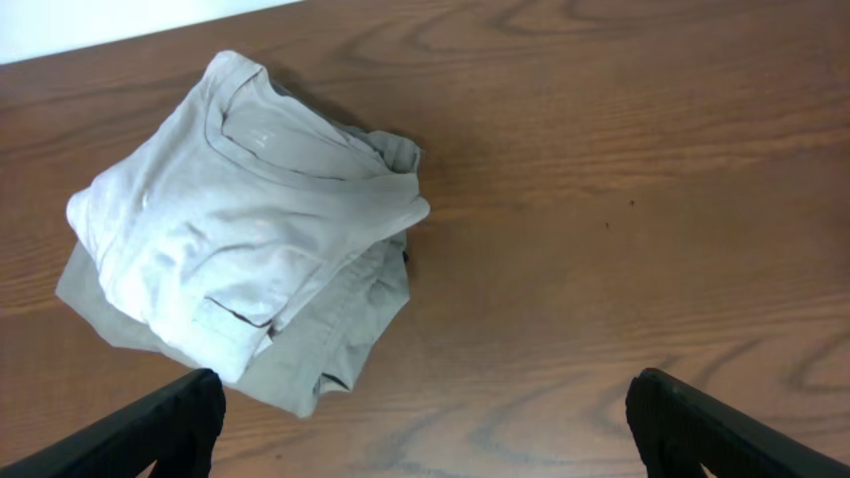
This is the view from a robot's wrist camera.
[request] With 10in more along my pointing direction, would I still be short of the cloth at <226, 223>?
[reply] no
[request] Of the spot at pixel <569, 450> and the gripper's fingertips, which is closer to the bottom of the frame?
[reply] The spot at pixel <569, 450> is nearer the bottom of the frame than the gripper's fingertips.
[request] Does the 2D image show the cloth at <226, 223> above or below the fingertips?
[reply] In the 2D image, the cloth at <226, 223> is above the fingertips.
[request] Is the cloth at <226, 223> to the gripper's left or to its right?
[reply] Pretty sure it's left.
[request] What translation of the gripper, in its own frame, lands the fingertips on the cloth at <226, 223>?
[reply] Go 5.6in left, 2.1in down and 8.2in forward.
